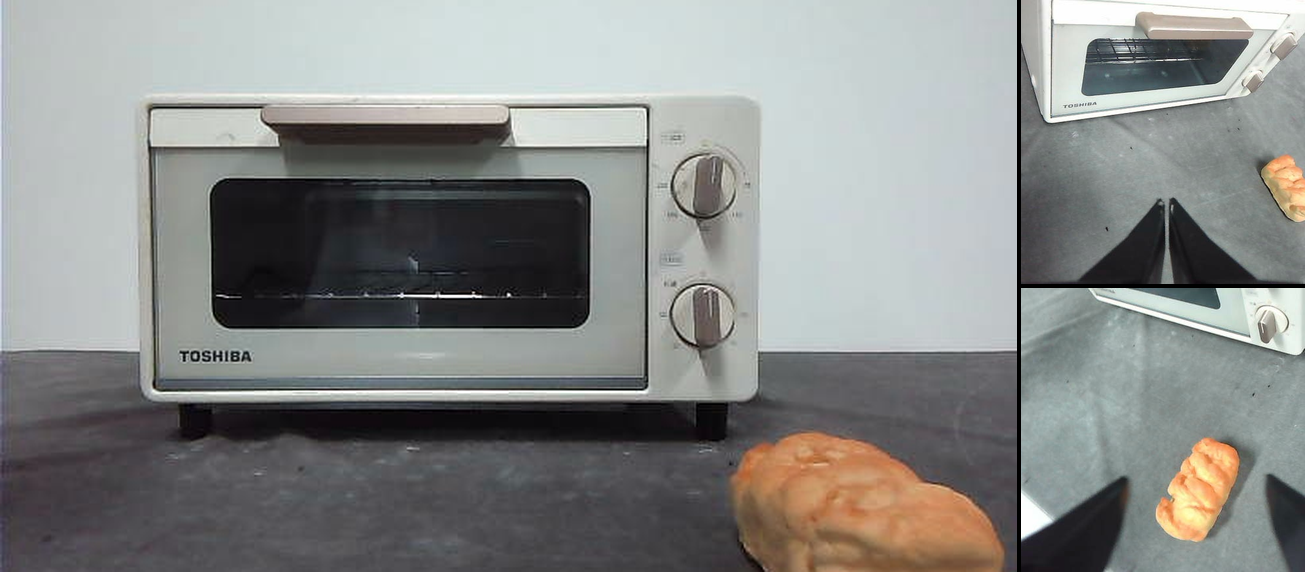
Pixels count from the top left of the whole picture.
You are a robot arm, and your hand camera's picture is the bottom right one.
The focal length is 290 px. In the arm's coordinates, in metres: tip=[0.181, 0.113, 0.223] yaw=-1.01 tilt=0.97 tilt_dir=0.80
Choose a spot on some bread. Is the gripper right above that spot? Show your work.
Bread: at (1199, 488)
Spot straight below the gripper: (1264, 552)
Gap right in the image ≈ -0.053 m
Gap up in the image ≈ 0.053 m
Image right, in the arm's axes = (cos(yaw), sin(yaw)) = (cos(-1.01), sin(-1.01)) = (0.532, -0.847)
Image up, in the arm's axes = (-sin(yaw), cos(yaw)) = (0.847, 0.532)
Move = gap right · image right + gap up · image up = -0.053 · (0.532, -0.847) + 0.053 · (0.847, 0.532) = (0.017, 0.073) m
Goal = tip + move = (0.181, 0.113) + (0.017, 0.073) = (0.198, 0.186) m
Length of the move = √(0.017² + 0.073²) = 0.075 m
Lined up (within 0.02 m)? 0.075 ≥ 0.02, so no
